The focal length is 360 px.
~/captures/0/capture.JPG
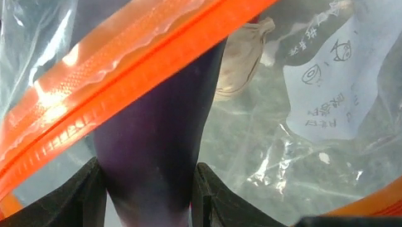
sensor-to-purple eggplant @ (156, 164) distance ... 0.114 m
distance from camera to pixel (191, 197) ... 0.136 m
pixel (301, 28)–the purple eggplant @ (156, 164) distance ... 0.152 m
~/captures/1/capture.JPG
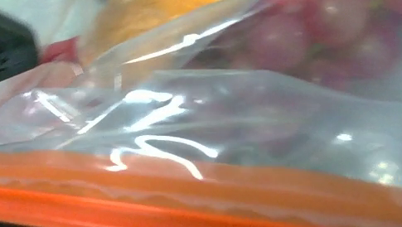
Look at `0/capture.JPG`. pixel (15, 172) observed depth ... 0.098 m
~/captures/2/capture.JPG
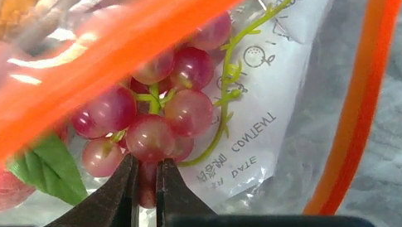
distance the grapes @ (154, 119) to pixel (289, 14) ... 0.067 m
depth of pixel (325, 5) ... 0.144 m
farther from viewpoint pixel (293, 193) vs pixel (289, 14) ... pixel (293, 193)
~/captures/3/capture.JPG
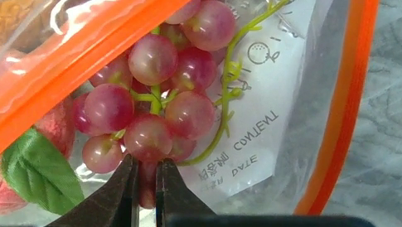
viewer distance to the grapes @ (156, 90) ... 0.136 m
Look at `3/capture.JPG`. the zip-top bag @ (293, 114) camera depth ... 0.156 m
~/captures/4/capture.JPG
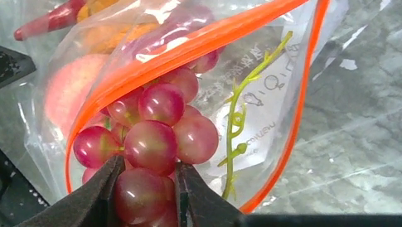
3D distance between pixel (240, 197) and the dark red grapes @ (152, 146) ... 0.078 m
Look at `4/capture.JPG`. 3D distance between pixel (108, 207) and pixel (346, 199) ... 0.182 m
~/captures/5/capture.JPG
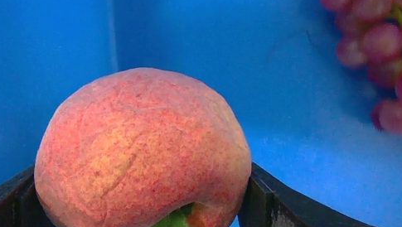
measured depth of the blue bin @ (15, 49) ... 0.126 m
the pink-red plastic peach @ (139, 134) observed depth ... 0.092 m
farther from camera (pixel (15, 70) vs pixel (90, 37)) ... pixel (90, 37)
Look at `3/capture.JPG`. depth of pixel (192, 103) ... 0.130 m
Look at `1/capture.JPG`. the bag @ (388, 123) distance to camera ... 0.144 m
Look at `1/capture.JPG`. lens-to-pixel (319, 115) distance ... 0.147 m
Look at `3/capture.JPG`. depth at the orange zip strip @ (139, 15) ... 0.118 m
